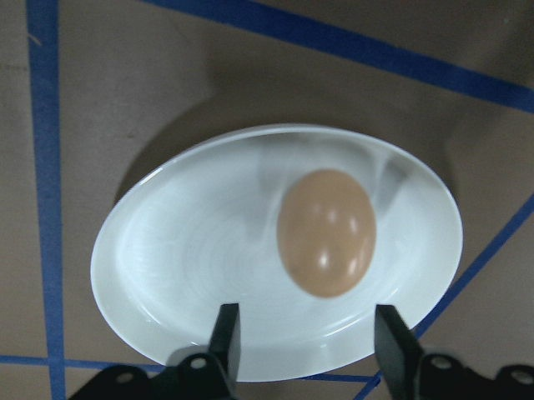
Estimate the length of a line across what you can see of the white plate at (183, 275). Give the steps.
Real size ≈ 18.0 cm
Edge pixels: (91, 276), (462, 229)
Size in the image = √((462 − 91)² + (276 − 229)²) = 374 px
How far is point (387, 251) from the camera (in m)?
0.214
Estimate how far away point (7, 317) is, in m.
0.223
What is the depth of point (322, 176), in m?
0.179
